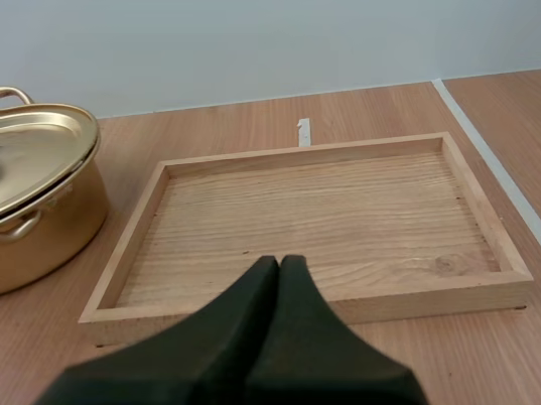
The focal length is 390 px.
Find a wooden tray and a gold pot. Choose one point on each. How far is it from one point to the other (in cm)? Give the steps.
Wooden tray: at (397, 229), depth ≈ 27.9 cm
Gold pot: at (52, 190), depth ≈ 25.6 cm
Gap in the image plane ≈ 23.3 cm
Depth gap = 27.9 - 25.6 = 2.3 cm
Distance = √(gap in the image plane² + depth gap²) = √(23.3² + 2.3²) = 23.4 cm
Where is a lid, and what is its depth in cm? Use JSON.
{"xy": [47, 140], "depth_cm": 30.4}
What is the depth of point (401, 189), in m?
0.312
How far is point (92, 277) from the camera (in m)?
0.280
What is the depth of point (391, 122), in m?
0.413
